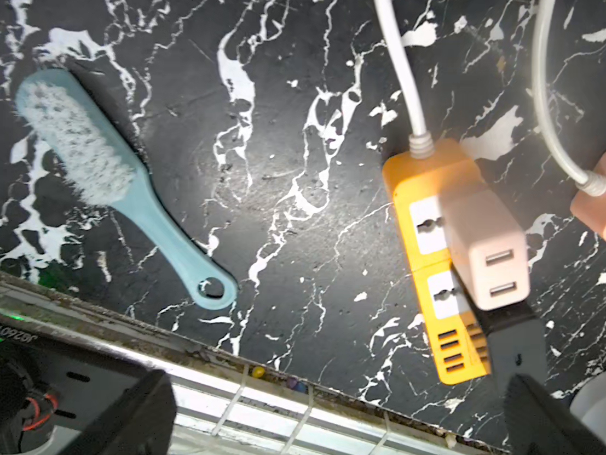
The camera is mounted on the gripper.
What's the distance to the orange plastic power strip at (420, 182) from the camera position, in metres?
0.188 metres.

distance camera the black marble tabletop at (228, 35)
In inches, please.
7.3 inches.

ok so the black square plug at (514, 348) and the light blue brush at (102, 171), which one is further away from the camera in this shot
The light blue brush.

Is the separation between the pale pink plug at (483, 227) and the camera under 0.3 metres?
Yes.

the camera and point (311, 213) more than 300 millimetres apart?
No.

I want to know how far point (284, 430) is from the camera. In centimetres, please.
33.7 centimetres.

